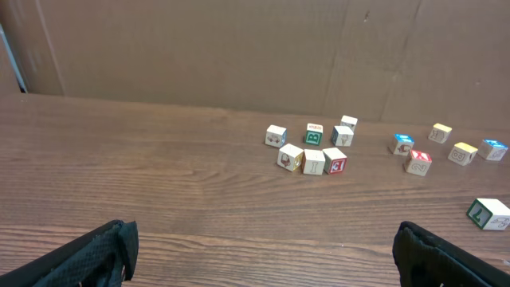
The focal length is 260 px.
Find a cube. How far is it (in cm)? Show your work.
Position in the image: (488, 214)
Endpoints: (488, 198), (488, 229)
Size in the image = 229 - 198 = 31 px
True size ≈ 4.0 cm
Distance from the camera = focal length · true size / size in the image = 260 · 4.0 / 31 = 33.5 cm
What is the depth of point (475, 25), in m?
0.525
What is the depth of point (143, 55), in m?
0.597
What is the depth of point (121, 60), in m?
0.608
